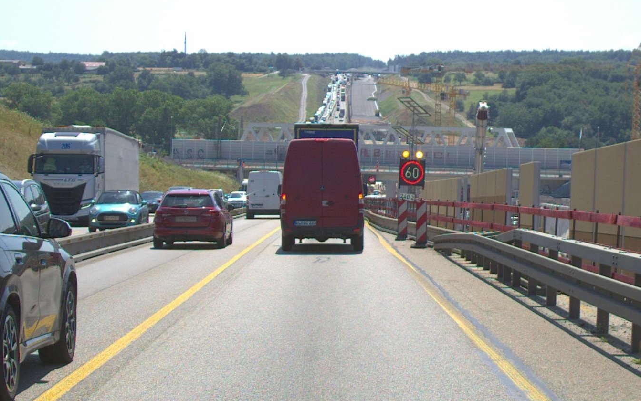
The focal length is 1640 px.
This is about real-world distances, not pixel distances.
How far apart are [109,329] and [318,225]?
66.4 ft

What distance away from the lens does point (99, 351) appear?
15.0 metres

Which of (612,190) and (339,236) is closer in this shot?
(339,236)

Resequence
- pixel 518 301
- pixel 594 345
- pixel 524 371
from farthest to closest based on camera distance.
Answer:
1. pixel 518 301
2. pixel 594 345
3. pixel 524 371

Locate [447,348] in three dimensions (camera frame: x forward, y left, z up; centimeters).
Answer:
(1563, -122, -141)

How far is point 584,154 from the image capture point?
53296 mm

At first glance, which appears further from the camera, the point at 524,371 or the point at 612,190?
the point at 612,190

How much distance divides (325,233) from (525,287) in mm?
12840

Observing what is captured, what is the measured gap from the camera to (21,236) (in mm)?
11892

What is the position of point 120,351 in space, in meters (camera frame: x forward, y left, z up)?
(14.83, 1.80, -1.36)

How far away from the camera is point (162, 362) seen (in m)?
14.0

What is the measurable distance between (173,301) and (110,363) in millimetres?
7154

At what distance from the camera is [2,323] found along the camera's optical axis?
10510mm

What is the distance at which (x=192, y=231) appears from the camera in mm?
39356

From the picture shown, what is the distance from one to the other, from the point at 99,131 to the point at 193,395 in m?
57.2

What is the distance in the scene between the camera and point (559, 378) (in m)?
13.1

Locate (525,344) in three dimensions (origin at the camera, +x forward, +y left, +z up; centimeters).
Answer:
(1589, -199, -139)

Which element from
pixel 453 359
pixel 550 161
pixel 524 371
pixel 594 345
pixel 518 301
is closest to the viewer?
pixel 524 371

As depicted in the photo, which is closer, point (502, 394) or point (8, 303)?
point (8, 303)

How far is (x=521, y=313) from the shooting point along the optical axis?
65.1ft

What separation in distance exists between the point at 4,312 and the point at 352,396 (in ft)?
8.96

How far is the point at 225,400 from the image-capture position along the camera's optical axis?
38.0 ft

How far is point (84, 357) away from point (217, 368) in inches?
52.9
